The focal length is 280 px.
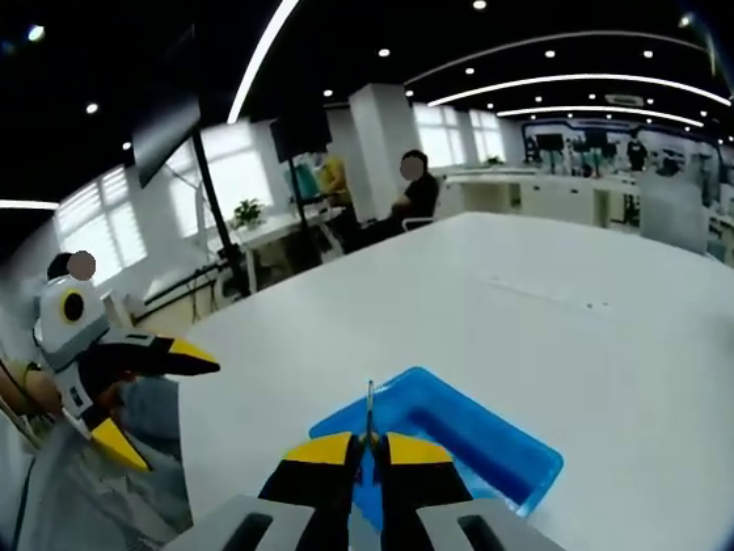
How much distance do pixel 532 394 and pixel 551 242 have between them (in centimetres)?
55.9

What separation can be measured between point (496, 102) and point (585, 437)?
651.6 cm

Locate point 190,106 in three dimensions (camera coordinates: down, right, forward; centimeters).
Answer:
(-44.4, -44.5, 50.5)

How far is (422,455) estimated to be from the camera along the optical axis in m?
0.077

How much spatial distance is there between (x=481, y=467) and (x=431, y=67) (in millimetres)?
4494

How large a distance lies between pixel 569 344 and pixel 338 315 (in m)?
0.384

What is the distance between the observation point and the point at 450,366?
1.035 feet

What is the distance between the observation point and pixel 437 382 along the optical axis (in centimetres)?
22.5

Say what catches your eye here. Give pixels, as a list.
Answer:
- tweezers [368,411]

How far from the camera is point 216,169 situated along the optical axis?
343.9 cm

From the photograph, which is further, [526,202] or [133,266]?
[133,266]

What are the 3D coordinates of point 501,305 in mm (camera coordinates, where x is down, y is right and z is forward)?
(45, 221, 416)

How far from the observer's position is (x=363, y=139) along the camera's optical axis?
390.9cm

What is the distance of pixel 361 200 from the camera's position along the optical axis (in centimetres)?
459.2

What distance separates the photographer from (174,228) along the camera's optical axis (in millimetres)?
3268

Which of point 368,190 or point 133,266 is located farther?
point 368,190

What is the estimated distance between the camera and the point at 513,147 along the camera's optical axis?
567.1cm

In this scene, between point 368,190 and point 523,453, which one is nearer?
point 523,453
